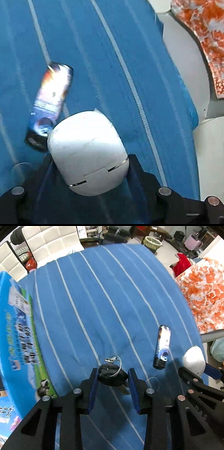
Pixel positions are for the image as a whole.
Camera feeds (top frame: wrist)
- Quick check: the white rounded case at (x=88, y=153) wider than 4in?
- no
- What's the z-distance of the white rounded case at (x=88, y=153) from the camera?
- around 3.9in
